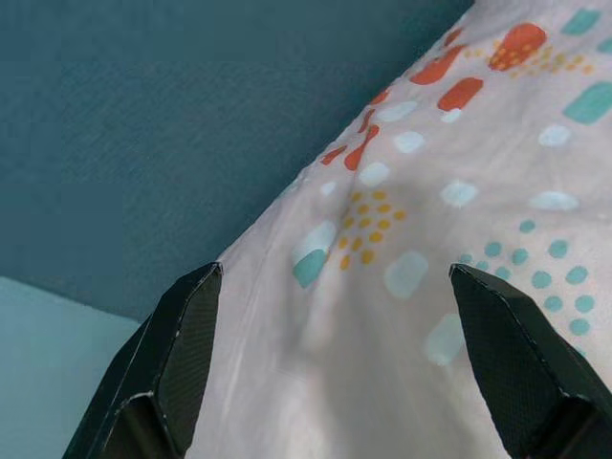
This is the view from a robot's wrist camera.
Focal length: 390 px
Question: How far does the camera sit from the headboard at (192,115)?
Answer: Roughly 373 millimeters.

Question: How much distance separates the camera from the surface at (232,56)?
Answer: Approximately 365 millimeters.

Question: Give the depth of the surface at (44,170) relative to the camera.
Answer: 328 millimeters.

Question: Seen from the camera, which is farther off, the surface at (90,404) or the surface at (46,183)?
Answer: It would be the surface at (46,183).

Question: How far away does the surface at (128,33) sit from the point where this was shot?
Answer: Looks like 311 millimeters.

